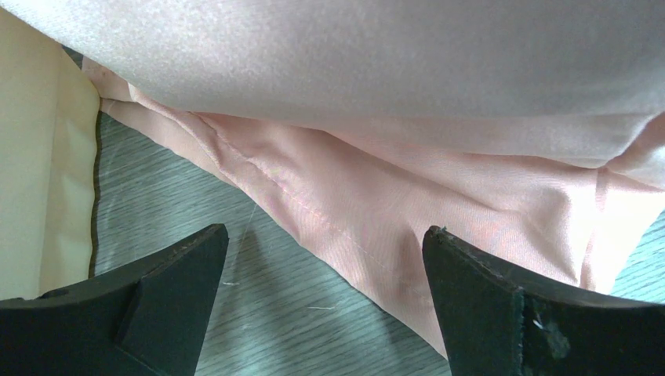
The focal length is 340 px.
Between the spot at (153, 180) and the spot at (437, 173), the one more in the foreground is the spot at (437, 173).
Between the spot at (199, 271) and the spot at (650, 271), the lens is nearest to the spot at (199, 271).
Along the camera's viewing axis, the spot at (209, 193) is 186 millimetres out.
In this image, the depth of the spot at (296, 178) is roughly 175 millimetres.
The spot at (437, 173) and the spot at (153, 180) are 153 millimetres apart.
The estimated depth of the spot at (171, 218) from the camera is 183 millimetres.
As the crow flies, the spot at (650, 271) to the spot at (209, 193) is 223 millimetres.
